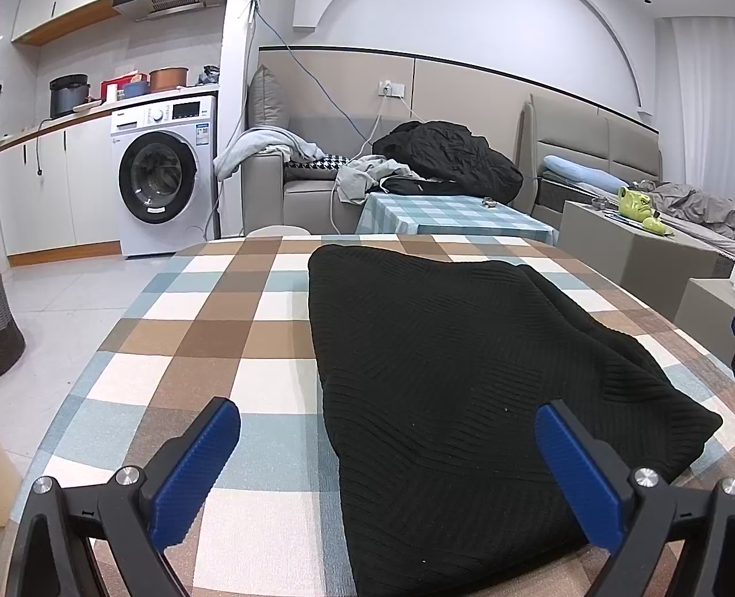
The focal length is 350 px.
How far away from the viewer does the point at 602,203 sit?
3.394ft

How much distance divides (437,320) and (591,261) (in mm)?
831

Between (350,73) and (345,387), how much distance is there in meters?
2.740

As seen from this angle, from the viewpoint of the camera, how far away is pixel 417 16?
7.205 ft

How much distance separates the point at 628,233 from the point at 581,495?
36.88 inches

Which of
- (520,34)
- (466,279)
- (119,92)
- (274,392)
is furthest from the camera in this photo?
(520,34)

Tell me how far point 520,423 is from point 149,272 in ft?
6.891

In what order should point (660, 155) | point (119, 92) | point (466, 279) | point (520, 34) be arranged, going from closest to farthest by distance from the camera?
point (466, 279) → point (119, 92) → point (520, 34) → point (660, 155)

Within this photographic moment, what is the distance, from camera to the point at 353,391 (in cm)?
25.5

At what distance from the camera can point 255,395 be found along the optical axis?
10.70 inches

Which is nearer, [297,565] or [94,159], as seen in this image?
[297,565]

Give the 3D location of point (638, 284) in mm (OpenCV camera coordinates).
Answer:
(739, -38, 767)

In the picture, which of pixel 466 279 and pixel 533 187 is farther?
pixel 533 187

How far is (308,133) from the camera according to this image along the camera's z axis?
7.698ft

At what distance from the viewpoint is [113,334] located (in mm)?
331

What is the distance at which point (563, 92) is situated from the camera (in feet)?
8.452

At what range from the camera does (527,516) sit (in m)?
0.160

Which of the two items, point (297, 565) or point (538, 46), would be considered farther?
point (538, 46)

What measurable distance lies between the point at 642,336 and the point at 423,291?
0.322 meters

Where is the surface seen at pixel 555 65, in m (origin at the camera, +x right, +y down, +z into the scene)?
(1.731, -2.210, 2.462)

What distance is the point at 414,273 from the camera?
0.456m

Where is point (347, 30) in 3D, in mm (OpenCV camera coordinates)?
(-185, -2083, 2193)

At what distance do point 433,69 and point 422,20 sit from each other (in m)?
0.464
